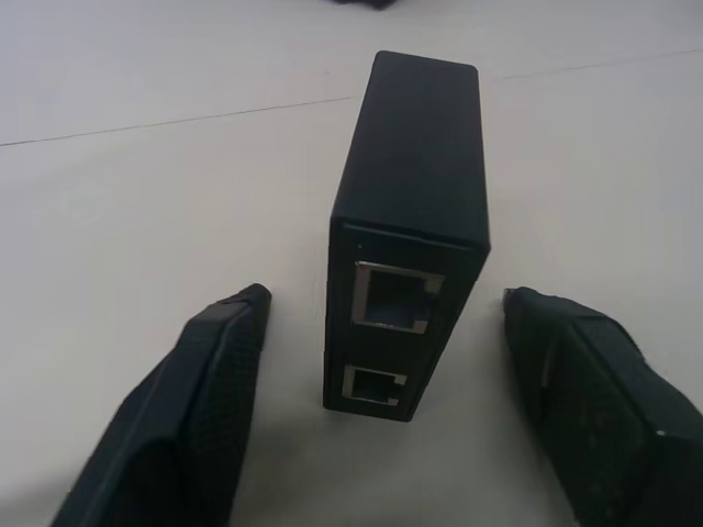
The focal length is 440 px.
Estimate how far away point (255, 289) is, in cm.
9.7
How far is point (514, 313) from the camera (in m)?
0.096
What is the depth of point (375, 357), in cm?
7.5
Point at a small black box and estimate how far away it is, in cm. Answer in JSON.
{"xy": [409, 224], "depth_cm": 5.9}
